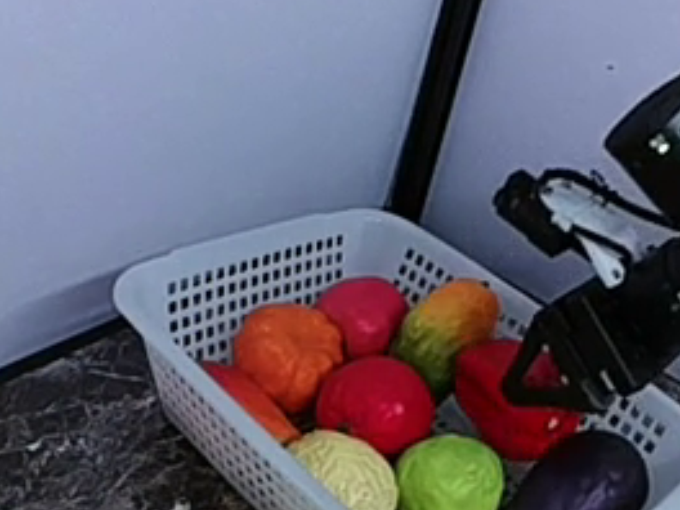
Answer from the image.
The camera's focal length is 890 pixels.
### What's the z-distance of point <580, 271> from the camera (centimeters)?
90.2 centimeters

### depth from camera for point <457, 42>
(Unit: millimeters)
912 millimeters

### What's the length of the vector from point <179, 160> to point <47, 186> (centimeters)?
12.8 centimeters

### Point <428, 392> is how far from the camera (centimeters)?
58.9 centimeters

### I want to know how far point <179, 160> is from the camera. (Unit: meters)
0.711 meters

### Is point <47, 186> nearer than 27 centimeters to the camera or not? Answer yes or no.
no

